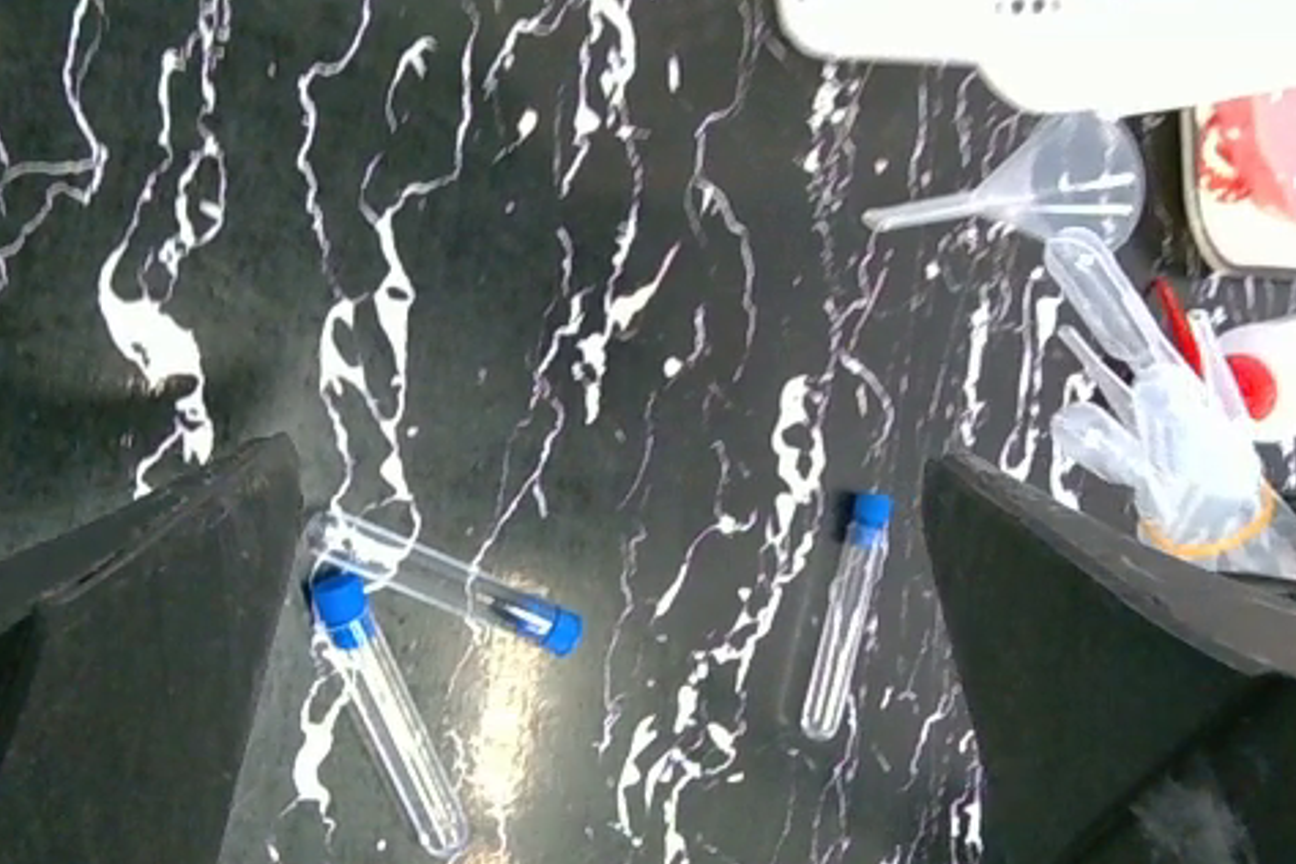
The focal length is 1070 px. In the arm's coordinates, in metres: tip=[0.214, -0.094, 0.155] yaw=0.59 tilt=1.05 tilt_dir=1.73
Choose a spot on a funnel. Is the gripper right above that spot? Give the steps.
Funnel: pixel (1073, 176)
Going straight down, the gripper lands at: (274, 420)
Error right in the image ~ 0.293 m
Error up in the image ~ 0.092 m
Image right, in the arm's axes = (cos(yaw), sin(yaw)) = (cos(0.59), sin(0.59)) = (0.831, 0.556)
Image up, in the arm's axes = (-sin(yaw), cos(yaw)) = (-0.556, 0.831)
Move = error right * image right + error up * image up = 0.293 * (0.831, 0.556) + 0.092 * (-0.556, 0.831) = (0.192, 0.239) m
New position = tip + move = (0.214, -0.094) + (0.192, 0.239) = (0.406, 0.145) m
Distance to move = sqrt(0.192**2 + 0.239**2) = 0.307 m
Lined up (within 0.02 m)? 0.307 >= 0.02, so no
